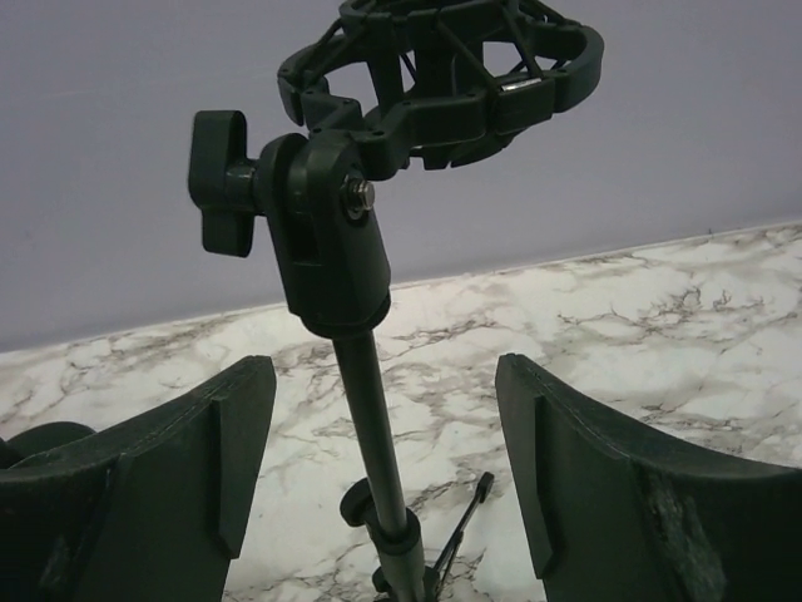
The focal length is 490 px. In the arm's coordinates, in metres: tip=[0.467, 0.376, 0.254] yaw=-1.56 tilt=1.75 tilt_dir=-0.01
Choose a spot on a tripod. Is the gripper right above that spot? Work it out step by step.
Tripod: pixel (460, 113)
Going straight down, the gripper lands at: (384, 368)
Offset right in the image: about 0.027 m
Offset up in the image: about 0.011 m
Image right, in the arm's axes = (cos(yaw), sin(yaw)) = (cos(-1.56), sin(-1.56)) = (0.011, -1.000)
Image up, in the arm's axes = (-sin(yaw), cos(yaw)) = (1.000, 0.011)
Move = offset right * image right + offset up * image up = 0.027 * (0.011, -1.000) + 0.011 * (1.000, 0.011) = (0.011, -0.027) m
Goal = tip + move = (0.467, 0.376) + (0.011, -0.027) = (0.478, 0.349) m
Length of the move = sqrt(0.011^2 + (-0.027)^2) = 0.029 m
Lined up (within 0.02 m)? 0.029 >= 0.02, so no
